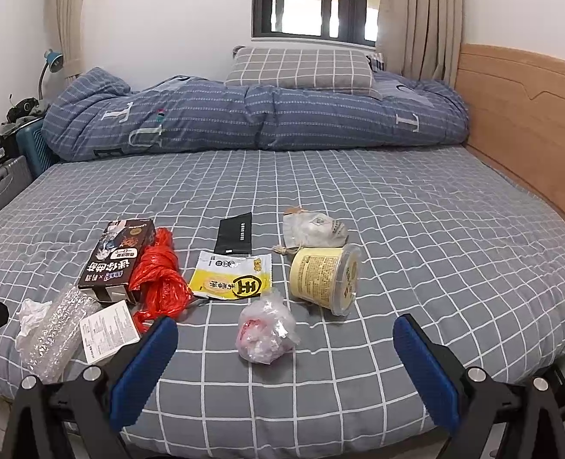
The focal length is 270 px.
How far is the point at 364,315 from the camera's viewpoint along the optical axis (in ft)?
1.02

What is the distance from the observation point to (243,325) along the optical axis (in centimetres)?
25.3

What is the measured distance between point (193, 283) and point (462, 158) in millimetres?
1169

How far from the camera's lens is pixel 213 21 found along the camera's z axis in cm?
98.0

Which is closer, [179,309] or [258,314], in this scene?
[258,314]

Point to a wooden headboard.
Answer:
[541,136]

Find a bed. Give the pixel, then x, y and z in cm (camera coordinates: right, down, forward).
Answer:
[368,231], at (15.7, 0.3, 46.8)

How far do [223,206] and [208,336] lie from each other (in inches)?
12.58

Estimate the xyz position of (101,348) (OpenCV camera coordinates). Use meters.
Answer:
(-0.188, 0.120, 0.207)

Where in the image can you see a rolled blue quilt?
(256, 115)

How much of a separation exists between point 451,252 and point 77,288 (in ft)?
1.94

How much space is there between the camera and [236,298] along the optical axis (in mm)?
329

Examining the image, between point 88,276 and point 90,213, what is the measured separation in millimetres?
313

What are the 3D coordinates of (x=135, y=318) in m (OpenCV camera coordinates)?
(-0.180, 0.105, 0.274)

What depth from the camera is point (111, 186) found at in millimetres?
661

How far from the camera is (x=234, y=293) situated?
1.108 ft

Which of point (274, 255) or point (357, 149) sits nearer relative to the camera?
point (274, 255)

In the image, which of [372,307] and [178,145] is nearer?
[372,307]

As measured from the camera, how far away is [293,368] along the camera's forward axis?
24.8 cm

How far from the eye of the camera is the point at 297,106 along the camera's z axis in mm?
823
